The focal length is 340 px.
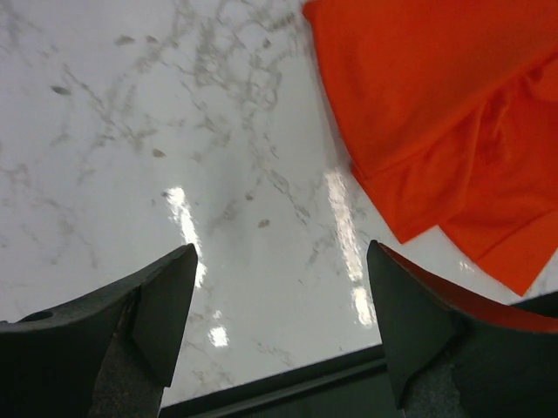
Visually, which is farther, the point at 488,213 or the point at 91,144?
the point at 488,213

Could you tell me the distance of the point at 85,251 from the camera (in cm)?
28.0

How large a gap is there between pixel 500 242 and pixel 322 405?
0.22m

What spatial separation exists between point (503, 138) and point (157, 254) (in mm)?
327

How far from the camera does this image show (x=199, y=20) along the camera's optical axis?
0.27 metres

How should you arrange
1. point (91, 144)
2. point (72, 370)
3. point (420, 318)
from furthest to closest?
point (91, 144)
point (420, 318)
point (72, 370)

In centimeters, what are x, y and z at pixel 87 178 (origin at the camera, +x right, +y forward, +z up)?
(-15.9, 27.4, 2.6)

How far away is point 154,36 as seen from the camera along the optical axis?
270mm

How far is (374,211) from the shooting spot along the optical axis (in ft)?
1.01

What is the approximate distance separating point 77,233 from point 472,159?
1.099 feet

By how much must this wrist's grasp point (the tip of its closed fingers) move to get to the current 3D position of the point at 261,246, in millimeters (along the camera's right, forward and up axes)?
(-18, 148, -12)

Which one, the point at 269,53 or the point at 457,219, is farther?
the point at 457,219

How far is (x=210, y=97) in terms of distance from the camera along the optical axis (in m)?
0.28

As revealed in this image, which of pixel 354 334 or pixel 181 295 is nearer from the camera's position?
pixel 181 295

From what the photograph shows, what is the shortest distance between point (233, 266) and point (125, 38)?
20.3 cm

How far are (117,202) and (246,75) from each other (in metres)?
0.15

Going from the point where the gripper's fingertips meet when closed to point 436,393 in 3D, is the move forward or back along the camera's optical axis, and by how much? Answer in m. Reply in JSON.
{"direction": "back", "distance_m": 0.067}

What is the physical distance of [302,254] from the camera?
30.3cm

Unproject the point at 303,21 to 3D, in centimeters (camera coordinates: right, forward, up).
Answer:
(1.7, 28.3, 15.8)

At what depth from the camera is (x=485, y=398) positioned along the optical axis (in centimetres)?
6.6

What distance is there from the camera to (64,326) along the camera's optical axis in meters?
0.06

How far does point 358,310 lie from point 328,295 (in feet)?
0.11

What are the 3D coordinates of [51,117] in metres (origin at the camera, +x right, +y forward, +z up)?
(-0.184, 0.266, 0.073)

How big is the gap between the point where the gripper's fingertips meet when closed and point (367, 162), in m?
0.15

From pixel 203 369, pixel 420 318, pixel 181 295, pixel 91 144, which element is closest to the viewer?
pixel 420 318

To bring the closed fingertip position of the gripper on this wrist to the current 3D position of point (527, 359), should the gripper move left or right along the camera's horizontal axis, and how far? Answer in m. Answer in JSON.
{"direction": "right", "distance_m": 0.039}

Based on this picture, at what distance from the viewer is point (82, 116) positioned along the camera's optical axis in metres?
0.27
